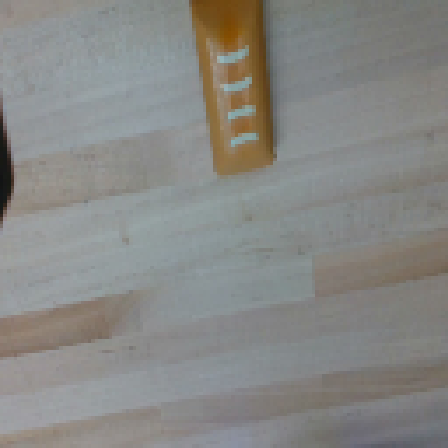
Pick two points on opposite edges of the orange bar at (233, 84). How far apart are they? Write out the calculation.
Physical size ≈ 4.4 cm
Opposite edges: (203, 88), (266, 81)
Apparent size = √((266 - 203)² + (88 - 81)²) = 63 px
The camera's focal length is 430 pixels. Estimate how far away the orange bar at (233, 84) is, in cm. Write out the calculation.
Depth = focal length × physical size / apparent size = 430 × 4.4 / 63 = 30.0 cm
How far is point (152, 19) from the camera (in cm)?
30.2
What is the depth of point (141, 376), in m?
0.423
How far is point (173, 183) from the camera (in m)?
0.349
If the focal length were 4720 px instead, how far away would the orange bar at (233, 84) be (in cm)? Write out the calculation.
Depth = focal length × physical size / apparent size = 4720 × 4.4 / 63 = 329.7 cm
